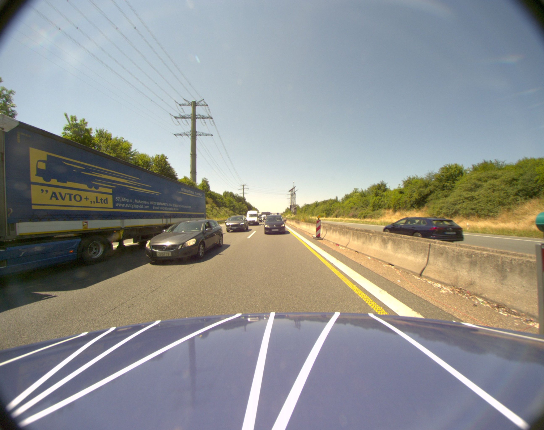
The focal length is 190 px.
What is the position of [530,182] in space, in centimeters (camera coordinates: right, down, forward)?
(2805, -372, 2083)

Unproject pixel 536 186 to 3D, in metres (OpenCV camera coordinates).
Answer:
(28.38, -3.30, 20.54)

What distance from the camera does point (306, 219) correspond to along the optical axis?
72.3ft

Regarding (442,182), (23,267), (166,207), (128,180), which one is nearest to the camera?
(23,267)

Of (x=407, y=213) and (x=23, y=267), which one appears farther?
(x=407, y=213)

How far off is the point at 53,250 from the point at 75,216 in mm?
1138

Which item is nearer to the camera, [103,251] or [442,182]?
[103,251]

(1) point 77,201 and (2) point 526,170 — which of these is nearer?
(1) point 77,201

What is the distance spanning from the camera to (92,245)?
657cm

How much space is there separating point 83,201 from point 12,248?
6.32 feet

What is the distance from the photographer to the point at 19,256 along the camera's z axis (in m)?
4.67

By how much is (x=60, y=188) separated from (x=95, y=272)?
2.72m

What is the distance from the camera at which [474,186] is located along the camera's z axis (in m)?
26.3

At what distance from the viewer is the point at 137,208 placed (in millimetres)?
8759

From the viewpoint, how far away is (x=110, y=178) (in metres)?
7.35

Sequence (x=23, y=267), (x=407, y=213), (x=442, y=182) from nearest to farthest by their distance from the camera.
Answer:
(x=23, y=267) → (x=442, y=182) → (x=407, y=213)

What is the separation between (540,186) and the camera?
2035 centimetres

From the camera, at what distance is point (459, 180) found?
30.3 metres

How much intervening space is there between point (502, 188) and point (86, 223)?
37782mm

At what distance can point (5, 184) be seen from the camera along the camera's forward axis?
4452mm

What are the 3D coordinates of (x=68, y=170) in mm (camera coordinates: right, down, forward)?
(-6264, -1436, 5841)

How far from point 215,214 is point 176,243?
50.4 m

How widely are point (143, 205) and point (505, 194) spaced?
36.1 meters
